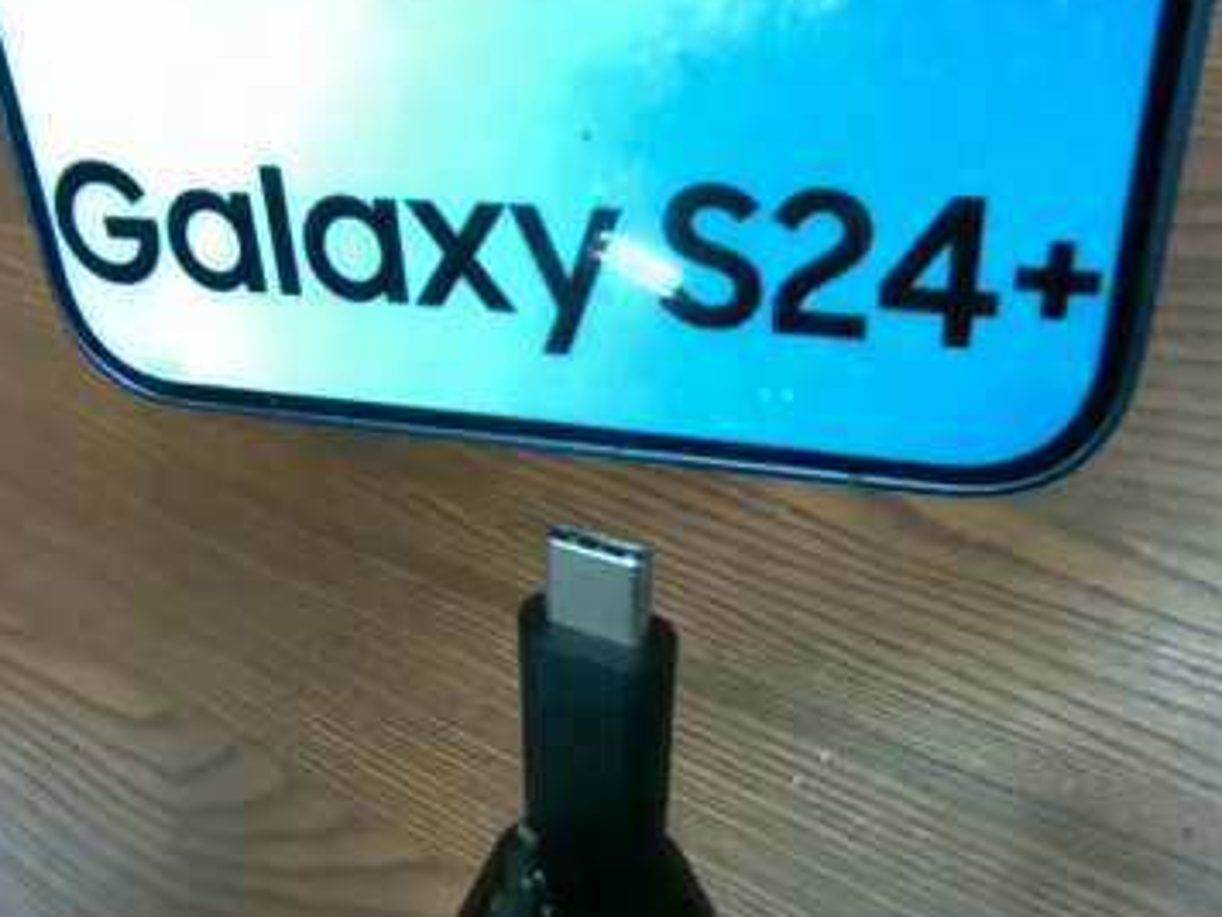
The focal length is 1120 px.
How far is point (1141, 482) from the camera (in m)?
0.30
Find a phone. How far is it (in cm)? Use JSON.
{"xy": [602, 159], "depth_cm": 6.5}
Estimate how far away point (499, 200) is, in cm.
6.8
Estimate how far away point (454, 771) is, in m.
0.37
